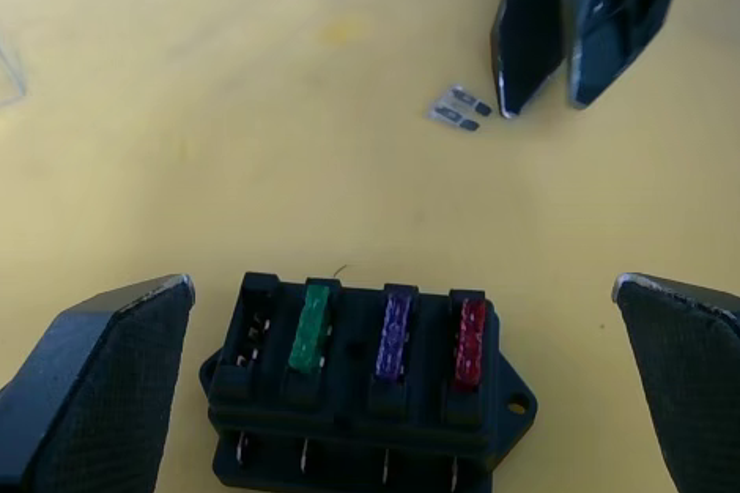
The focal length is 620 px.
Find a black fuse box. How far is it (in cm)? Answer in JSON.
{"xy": [380, 397], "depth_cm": 12.3}
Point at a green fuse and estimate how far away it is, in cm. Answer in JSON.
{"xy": [309, 341], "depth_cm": 13.1}
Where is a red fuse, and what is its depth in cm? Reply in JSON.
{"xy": [474, 309], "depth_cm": 13.3}
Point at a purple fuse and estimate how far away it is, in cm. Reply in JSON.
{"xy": [397, 311], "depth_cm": 13.3}
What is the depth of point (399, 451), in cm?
13.6
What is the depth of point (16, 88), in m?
0.238
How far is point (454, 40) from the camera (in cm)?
23.8
